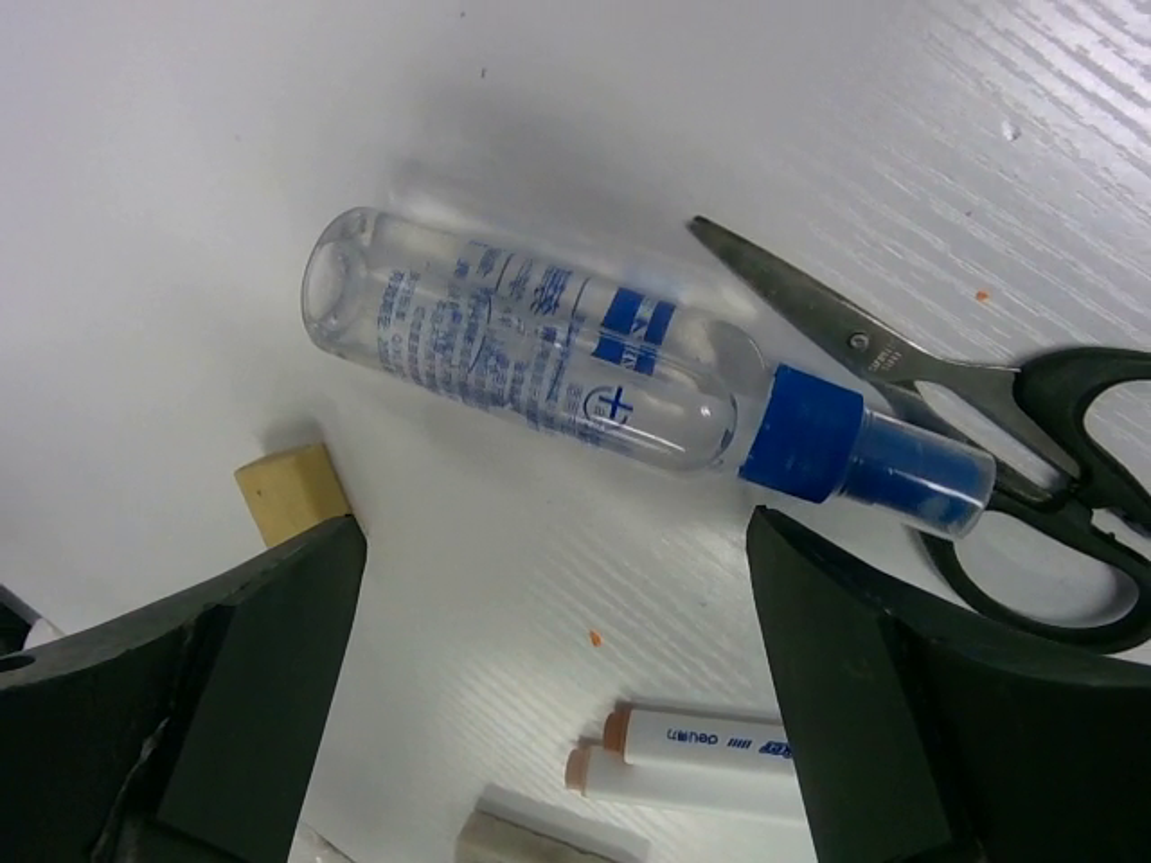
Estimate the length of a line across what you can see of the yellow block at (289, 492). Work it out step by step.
Physical size ~ 2.3 cm
Opposite edges: (251, 509), (335, 473)
Size in the image = sqrt((335 - 251)**2 + (509 - 473)**2) = 91 px
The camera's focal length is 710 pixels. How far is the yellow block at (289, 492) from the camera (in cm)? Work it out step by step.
Distance from the camera = focal length * physical size / size in the image = 710 * 2.3 / 91 = 17.9 cm
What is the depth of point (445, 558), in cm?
18.5
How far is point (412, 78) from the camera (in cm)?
14.5
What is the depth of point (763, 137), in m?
0.130
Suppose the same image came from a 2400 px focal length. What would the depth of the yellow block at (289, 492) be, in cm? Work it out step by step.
Distance from the camera = focal length * physical size / size in the image = 2400 * 2.3 / 91 = 60.7 cm
